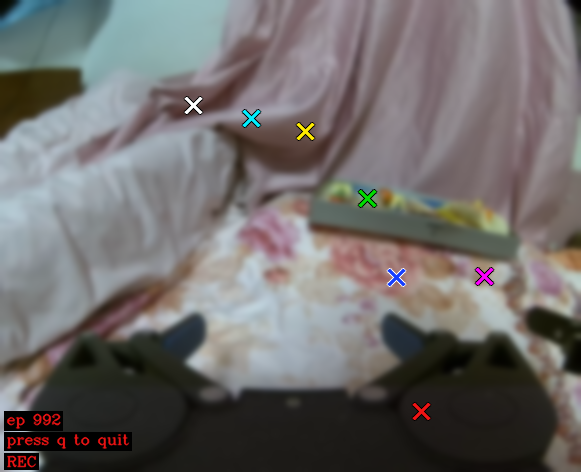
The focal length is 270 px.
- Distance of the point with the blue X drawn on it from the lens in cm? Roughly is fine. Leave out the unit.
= 38
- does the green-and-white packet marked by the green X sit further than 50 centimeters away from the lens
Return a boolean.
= false
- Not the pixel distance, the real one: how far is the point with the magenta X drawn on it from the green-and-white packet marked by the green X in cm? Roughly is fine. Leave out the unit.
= 23
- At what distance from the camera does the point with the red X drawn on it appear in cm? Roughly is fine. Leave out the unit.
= 5
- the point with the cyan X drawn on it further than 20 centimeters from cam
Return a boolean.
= true
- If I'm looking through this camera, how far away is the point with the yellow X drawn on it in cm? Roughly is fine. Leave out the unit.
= 50
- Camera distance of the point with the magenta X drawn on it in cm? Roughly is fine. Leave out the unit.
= 35
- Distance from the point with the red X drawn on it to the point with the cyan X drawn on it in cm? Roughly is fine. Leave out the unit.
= 47
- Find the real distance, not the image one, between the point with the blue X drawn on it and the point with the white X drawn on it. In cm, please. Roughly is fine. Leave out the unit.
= 51
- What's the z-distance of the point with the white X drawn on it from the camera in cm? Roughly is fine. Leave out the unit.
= 49
